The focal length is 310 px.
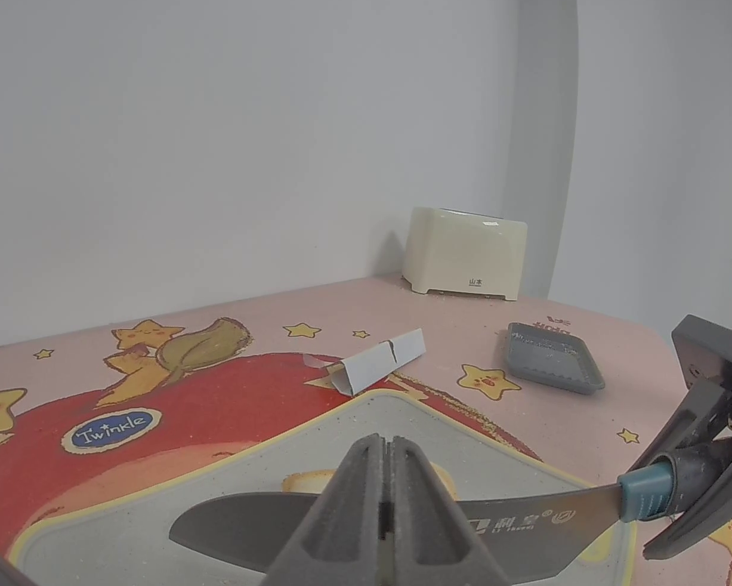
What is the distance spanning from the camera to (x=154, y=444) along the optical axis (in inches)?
6.06

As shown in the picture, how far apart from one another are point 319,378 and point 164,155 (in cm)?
29.0

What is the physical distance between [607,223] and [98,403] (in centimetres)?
149.0

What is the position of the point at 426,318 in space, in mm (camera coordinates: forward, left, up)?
(442, -87, -36)

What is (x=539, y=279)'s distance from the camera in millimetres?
1333

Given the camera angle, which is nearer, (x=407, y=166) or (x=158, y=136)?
(x=158, y=136)

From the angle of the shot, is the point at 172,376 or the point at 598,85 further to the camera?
the point at 598,85

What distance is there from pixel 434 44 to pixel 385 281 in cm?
62.2

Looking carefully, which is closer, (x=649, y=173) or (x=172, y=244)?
(x=172, y=244)

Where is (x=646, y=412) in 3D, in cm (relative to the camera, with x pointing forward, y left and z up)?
(22.6, -27.3, -11.9)

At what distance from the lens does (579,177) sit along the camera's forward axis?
1.065 metres

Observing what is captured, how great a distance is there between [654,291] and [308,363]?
141.8 cm

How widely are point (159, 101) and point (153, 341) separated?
254mm

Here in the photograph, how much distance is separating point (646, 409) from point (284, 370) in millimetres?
356

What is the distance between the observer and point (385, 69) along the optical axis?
0.538 metres

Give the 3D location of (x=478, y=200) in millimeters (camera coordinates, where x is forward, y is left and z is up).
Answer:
(1118, -426, 354)

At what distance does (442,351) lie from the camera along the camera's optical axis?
33.8cm

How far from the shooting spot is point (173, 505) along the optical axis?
0.119m

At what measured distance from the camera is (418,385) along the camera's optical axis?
10.42 inches

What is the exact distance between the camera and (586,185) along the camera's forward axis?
3.462 feet

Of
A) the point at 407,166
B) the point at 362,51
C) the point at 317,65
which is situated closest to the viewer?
the point at 317,65

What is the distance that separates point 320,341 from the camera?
1.079 ft

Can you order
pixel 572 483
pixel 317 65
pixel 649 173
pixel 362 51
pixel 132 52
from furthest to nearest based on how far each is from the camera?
pixel 649 173
pixel 362 51
pixel 317 65
pixel 132 52
pixel 572 483
